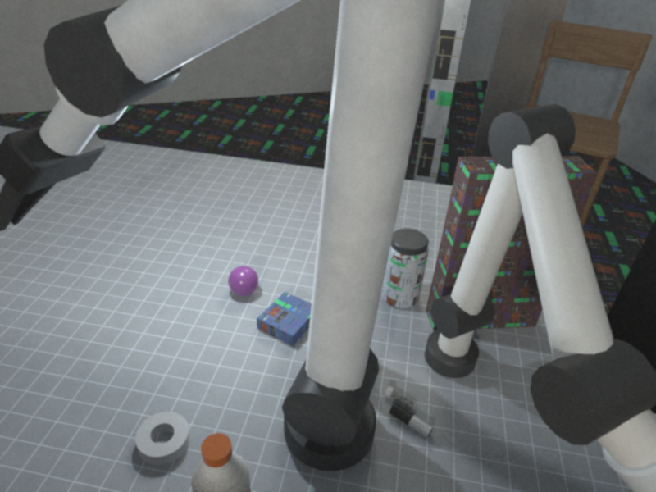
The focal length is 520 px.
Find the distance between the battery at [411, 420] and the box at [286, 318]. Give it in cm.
27.1
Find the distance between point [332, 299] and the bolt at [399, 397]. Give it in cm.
31.1
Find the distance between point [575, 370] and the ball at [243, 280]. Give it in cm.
63.9
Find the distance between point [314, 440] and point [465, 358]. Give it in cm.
28.8
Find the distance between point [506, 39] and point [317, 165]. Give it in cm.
118.0
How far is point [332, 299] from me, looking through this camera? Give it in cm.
54.8
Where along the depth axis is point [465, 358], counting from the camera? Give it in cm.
82.1
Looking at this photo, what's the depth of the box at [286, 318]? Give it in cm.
88.9
